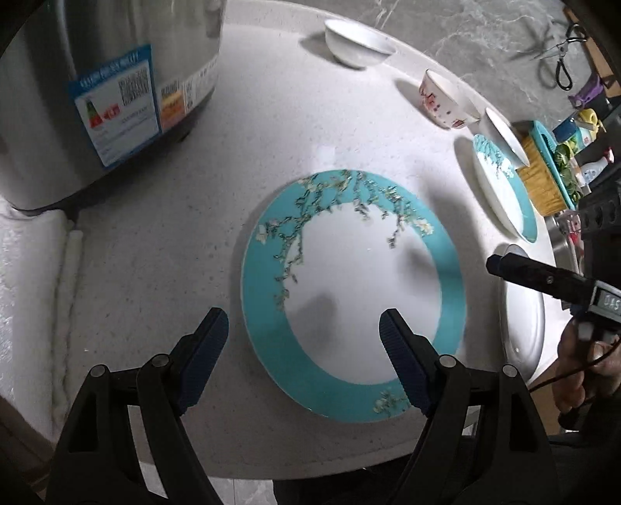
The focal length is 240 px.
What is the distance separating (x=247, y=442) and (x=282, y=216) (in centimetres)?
18.1

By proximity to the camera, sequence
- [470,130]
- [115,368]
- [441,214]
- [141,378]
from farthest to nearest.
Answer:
[470,130]
[441,214]
[115,368]
[141,378]

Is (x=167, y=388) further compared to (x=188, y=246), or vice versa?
(x=188, y=246)

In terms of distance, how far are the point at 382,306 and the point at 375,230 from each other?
0.235 feet

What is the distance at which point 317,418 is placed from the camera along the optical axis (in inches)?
6.06

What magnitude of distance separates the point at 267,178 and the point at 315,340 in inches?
5.62

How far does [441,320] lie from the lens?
0.680ft

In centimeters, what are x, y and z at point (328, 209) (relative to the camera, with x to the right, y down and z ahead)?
(2.2, -3.5, 21.2)

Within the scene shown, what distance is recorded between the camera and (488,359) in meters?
0.22

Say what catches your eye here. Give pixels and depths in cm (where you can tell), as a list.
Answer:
- teal-rimmed floral plate (361, 287): 20.0 cm
- teal tray (550, 163)
- white speckled counter (271, 147): 22.2 cm
- steel rice cooker (97, 96)

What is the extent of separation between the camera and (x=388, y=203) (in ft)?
0.76

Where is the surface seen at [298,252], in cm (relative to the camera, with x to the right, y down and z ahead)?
(-0.4, 0.3, 19.1)

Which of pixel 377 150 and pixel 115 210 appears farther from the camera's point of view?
pixel 377 150

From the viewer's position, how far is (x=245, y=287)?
16.4 cm

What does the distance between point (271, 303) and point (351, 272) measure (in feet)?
0.24

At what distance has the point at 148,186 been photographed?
173 millimetres

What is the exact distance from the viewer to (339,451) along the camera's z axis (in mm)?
148

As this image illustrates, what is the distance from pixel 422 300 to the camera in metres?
0.21
